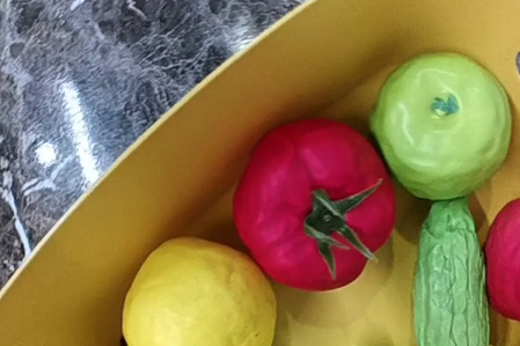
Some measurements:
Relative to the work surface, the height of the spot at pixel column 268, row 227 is seven centimetres.
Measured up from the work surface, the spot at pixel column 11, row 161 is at zero centimetres.
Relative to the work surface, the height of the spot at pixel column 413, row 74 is seven centimetres.
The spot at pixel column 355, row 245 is six centimetres above the work surface.
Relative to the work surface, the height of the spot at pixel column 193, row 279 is seven centimetres.
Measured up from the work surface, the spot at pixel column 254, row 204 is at seven centimetres.
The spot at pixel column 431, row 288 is four centimetres above the work surface.
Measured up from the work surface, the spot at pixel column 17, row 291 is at eleven centimetres.
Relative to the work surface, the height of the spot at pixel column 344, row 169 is seven centimetres.
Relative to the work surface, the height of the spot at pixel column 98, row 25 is zero centimetres.
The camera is twenty-four centimetres above the work surface.
